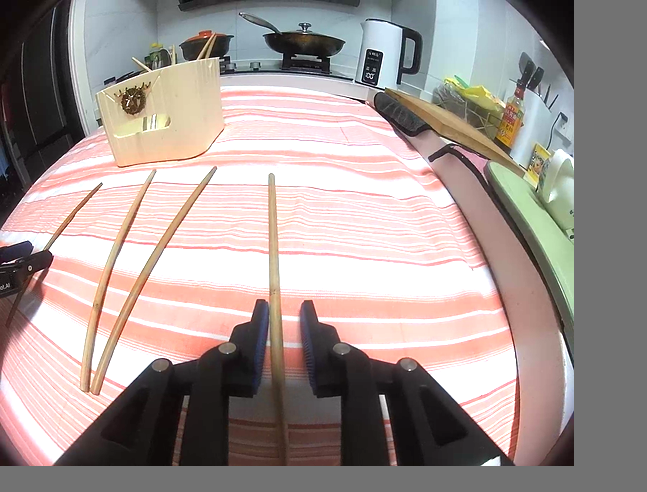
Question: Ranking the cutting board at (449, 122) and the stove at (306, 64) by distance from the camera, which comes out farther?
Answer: The stove

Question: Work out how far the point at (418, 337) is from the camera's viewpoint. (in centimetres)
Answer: Around 11.0 cm

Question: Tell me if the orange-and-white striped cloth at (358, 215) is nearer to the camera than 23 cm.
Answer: Yes

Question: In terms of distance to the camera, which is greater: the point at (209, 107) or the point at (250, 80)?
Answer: The point at (250, 80)

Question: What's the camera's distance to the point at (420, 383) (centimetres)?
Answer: Around 5.3 cm

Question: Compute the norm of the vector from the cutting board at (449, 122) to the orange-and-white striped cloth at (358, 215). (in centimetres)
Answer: Around 24.5 cm

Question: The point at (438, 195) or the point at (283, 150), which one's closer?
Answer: The point at (438, 195)

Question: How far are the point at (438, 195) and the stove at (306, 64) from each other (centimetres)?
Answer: Around 76.8 cm

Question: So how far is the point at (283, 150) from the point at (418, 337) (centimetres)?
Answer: Around 23.8 cm

